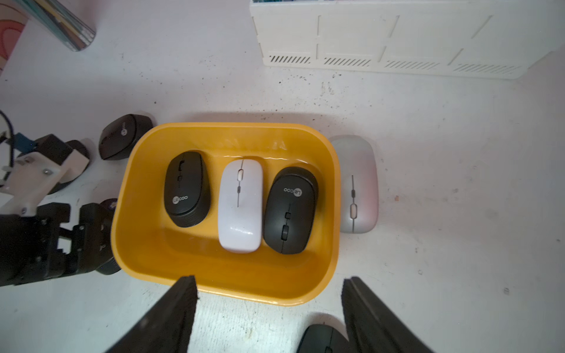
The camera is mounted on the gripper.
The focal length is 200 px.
How do I get my jaws over to the silver-white mouse located at (x=354, y=150)? Need all three directions.
You'd move 0.099m right, 0.004m up and 0.174m forward.
How far left or right of the fingertips is the black mouse located at (x=293, y=194)?
Around 0.021m right.
how far r the fingers from the pale mouse located at (x=240, y=201)
The gap is 0.156m.
How far must you still advance to be level with the black mouse located at (x=293, y=194)?
Around 0.136m to go.
